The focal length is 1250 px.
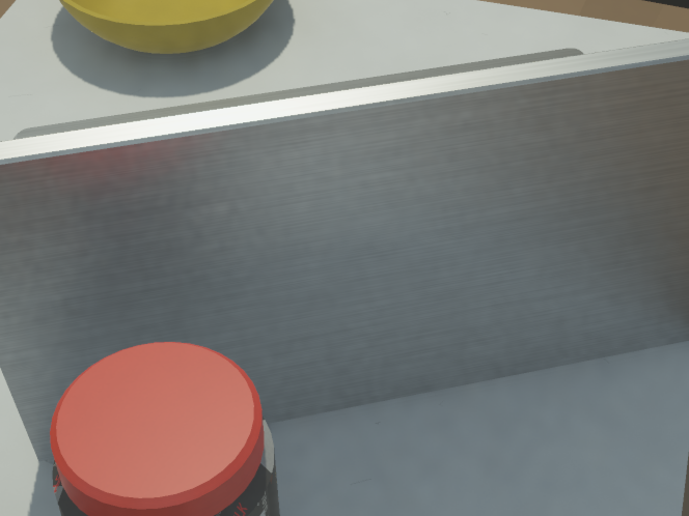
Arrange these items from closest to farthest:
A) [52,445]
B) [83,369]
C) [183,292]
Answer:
[52,445], [183,292], [83,369]

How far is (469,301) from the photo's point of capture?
468 millimetres

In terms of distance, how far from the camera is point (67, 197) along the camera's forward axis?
0.360 m

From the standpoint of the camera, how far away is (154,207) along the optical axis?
1.225 feet

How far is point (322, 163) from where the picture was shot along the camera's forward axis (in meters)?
0.374

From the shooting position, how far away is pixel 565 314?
49.6 centimetres

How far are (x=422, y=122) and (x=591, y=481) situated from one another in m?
0.196

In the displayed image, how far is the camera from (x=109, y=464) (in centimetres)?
32.9

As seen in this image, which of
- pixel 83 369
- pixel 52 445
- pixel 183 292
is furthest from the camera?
pixel 83 369

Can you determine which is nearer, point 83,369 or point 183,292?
point 183,292

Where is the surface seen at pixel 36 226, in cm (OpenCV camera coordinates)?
(-9.0, -0.9, 36.8)

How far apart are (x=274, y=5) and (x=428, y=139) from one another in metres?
0.386

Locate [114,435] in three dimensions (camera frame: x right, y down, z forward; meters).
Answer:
(-0.061, 0.048, 0.336)

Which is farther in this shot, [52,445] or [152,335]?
[152,335]

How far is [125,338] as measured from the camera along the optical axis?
433mm

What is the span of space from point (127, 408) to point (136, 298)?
0.251ft

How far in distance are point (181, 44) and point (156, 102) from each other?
3.4 cm

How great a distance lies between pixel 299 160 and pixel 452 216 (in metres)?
0.069

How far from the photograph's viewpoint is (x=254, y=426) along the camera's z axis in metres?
0.338

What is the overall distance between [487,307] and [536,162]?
91 mm

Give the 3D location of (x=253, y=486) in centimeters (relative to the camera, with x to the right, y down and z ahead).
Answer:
(-2.5, 6.3, 34.5)

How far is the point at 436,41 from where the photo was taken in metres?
0.711
